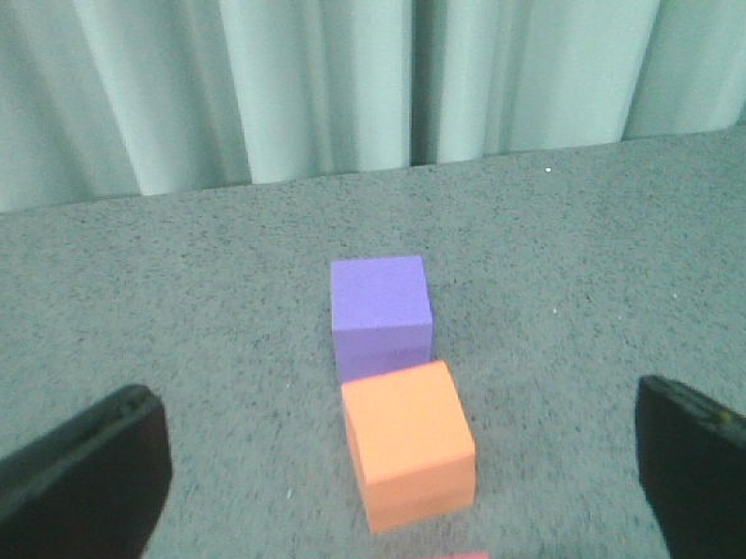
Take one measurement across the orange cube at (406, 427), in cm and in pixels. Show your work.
Physical size ≈ 7.9 cm
Opposite edges: (393, 372), (429, 515)
Size in the image = √((429 − 393)² + (515 − 372)²) = 147 px
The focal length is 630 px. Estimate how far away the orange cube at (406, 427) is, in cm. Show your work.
Depth = focal length × physical size ÷ size in the image = 630 × 7.9 ÷ 147 = 33.9 cm
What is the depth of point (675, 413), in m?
0.092
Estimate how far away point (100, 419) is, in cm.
8.5
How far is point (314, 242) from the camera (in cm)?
50.9
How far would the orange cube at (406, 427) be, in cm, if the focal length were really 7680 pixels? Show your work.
Depth = focal length × physical size ÷ size in the image = 7680 × 7.9 ÷ 147 = 412.7 cm
